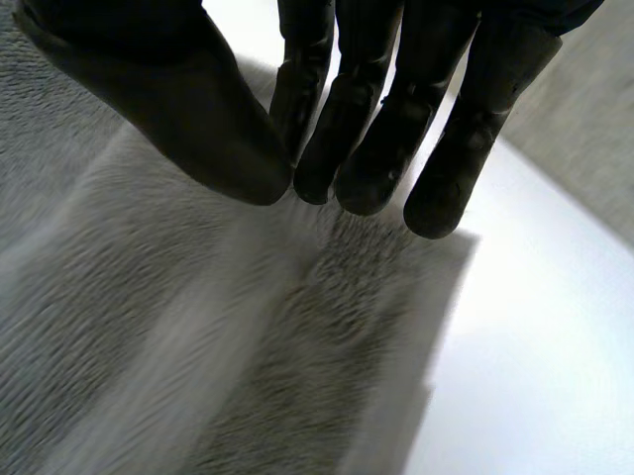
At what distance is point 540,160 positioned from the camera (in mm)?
592

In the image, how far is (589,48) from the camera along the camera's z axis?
0.519 meters

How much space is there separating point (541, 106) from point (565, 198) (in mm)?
141

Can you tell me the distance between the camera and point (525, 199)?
513 mm

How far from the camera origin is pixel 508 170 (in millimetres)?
553

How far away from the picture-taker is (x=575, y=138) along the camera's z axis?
1.810ft

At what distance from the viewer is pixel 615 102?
0.509m

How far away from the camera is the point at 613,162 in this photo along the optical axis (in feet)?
1.719

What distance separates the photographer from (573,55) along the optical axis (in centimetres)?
53.3

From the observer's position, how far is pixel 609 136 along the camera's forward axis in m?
0.521

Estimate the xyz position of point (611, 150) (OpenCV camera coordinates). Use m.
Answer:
(0.404, -0.113, 0.523)

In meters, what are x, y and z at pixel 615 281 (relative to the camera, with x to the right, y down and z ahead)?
(0.356, 0.056, 0.455)

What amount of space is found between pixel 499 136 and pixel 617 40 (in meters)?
0.182

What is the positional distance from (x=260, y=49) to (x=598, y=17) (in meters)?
0.444

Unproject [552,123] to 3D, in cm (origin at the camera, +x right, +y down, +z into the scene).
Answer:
(35.1, -16.4, 56.9)

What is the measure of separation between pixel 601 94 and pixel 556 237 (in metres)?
0.215
